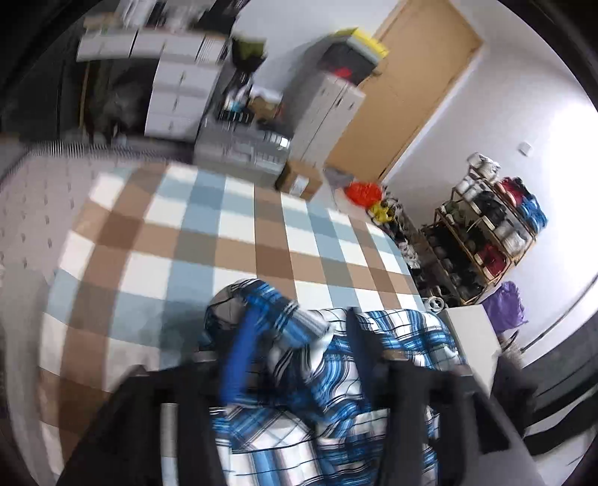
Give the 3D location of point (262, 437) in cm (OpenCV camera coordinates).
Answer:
(-3.6, 18.1, 17.4)

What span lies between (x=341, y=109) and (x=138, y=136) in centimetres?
108.9

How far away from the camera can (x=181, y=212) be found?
1.008 ft

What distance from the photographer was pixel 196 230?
0.302 metres

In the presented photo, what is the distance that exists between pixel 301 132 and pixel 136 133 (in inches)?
35.54

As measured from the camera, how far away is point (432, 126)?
149.1 cm

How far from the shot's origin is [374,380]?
0.234ft

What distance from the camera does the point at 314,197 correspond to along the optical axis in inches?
55.26

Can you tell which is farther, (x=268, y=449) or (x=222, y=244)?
(x=222, y=244)

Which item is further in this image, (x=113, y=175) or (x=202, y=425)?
(x=113, y=175)

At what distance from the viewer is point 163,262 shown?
0.814ft

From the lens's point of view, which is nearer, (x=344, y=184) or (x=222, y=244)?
(x=222, y=244)

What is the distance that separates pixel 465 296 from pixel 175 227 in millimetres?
1443

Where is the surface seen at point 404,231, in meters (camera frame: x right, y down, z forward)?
(0.772, -0.180, 1.535)

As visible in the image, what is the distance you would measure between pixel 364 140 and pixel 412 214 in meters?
0.713

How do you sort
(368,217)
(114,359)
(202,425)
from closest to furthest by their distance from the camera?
(202,425), (114,359), (368,217)

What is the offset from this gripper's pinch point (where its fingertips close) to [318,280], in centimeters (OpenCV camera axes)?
(3.2, 0.4, 22.3)

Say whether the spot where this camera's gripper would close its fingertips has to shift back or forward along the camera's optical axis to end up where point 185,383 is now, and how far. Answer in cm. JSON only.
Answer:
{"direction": "back", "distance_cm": 7.0}

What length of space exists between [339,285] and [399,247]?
46.32 inches

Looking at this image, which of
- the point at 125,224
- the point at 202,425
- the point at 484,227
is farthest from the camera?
the point at 484,227

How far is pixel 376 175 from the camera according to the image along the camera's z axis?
195.1 cm

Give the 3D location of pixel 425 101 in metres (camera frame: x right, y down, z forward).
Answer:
(1.051, -1.270, 1.360)

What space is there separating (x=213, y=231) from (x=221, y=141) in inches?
29.17

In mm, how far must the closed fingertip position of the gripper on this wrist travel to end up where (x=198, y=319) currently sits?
152

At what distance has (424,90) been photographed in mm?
1275

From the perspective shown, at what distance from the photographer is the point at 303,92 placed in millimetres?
1177

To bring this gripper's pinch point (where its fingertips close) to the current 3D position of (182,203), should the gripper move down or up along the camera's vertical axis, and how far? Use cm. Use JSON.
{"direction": "up", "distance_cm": 11.5}
